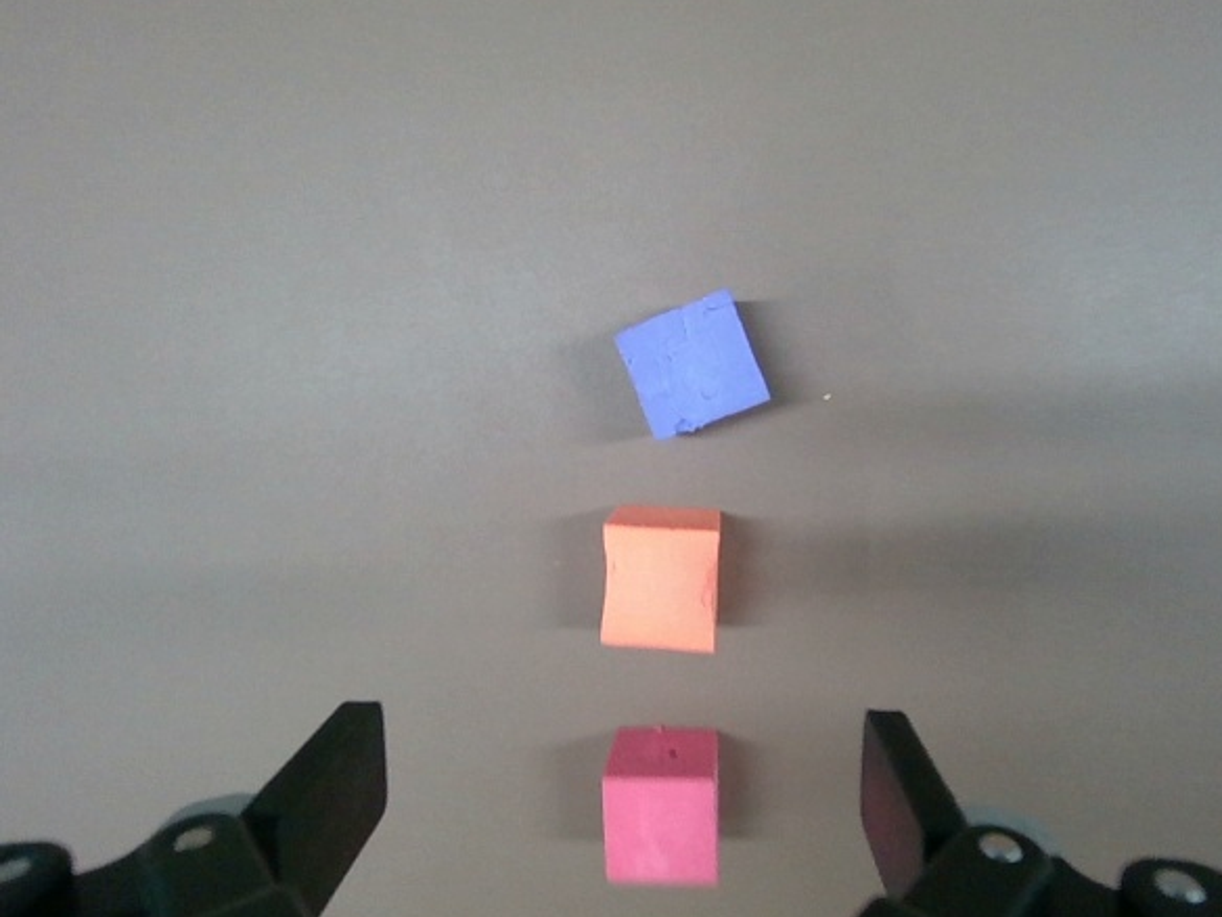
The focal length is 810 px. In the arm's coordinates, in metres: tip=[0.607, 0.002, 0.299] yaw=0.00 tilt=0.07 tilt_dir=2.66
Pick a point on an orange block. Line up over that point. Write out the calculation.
Orange block: pixel (660, 580)
Where the gripper would land: (687, 545)
Gap right in the picture ≈ -0.014 m
Gap up in the picture ≈ -0.018 m
Picture right, in the arm's axes = (cos(yaw), sin(yaw)) = (cos(0.00), sin(0.00)) = (1.000, 0.000)
Picture up, in the arm's axes = (-sin(yaw), cos(yaw)) = (0.000, 1.000)
Move = gap right * picture right + gap up * picture up = -0.014 * (1.000, 0.000) + (-0.018) * (0.000, 1.000) = (-0.014, -0.018) m
Goal = tip + move = (0.607, 0.002) + (-0.014, -0.018) = (0.593, -0.016) m
Length of the move = sqrt((-0.014)^2 + (-0.018)^2) = 0.023 m
Lined up to begin with (within 0.02 m)? 0.023 >= 0.02, so no
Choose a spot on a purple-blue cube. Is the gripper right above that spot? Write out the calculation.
Purple-blue cube: pixel (695, 363)
Where the gripper would land: (687, 545)
Gap right in the picture ≈ 0.006 m
Gap up in the picture ≈ 0.091 m
Picture right, in the arm's axes = (cos(yaw), sin(yaw)) = (cos(0.00), sin(0.00)) = (1.000, 0.000)
Picture up, in the arm's axes = (-sin(yaw), cos(yaw)) = (0.000, 1.000)
Move = gap right * picture right + gap up * picture up = 0.006 * (1.000, 0.000) + 0.091 * (0.000, 1.000) = (0.006, 0.091) m
Goal = tip + move = (0.607, 0.002) + (0.006, 0.091) = (0.613, 0.093) m
Length of the move = sqrt(0.006^2 + 0.091^2) = 0.091 m
Lined up (within 0.02 m)? 0.091 >= 0.02, so no
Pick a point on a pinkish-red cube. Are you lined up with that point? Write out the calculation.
Pinkish-red cube: pixel (660, 804)
Where the gripper would land: (687, 545)
Gap right in the picture ≈ -0.018 m
Gap up in the picture ≈ -0.139 m
Picture right, in the arm's axes = (cos(yaw), sin(yaw)) = (cos(0.00), sin(0.00)) = (1.000, 0.000)
Picture up, in the arm's axes = (-sin(yaw), cos(yaw)) = (0.000, 1.000)
Move = gap right * picture right + gap up * picture up = -0.018 * (1.000, 0.000) + (-0.139) * (0.000, 1.000) = (-0.018, -0.139) m
Goal = tip + move = (0.607, 0.002) + (-0.018, -0.139) = (0.589, -0.137) m
Length of the move = sqrt((-0.018)^2 + (-0.139)^2) = 0.140 m
Lined up (within 0.02 m)? 0.140 >= 0.02, so no
